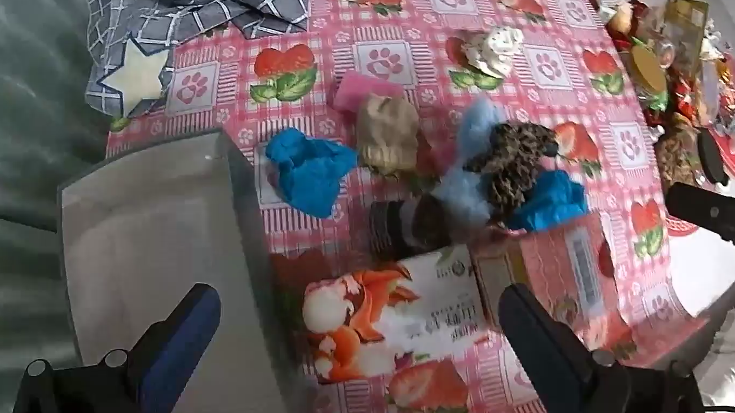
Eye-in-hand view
Which one is more distant from the lens: the star at (x=133, y=78) or the blue cloth at (x=311, y=166)?
[A] the blue cloth [B] the star
Answer:
B
Any idea how wide the blue cloth at (x=311, y=166) is?
[A] 14.1cm [B] 25.0cm [C] 8.0cm
Answer:
C
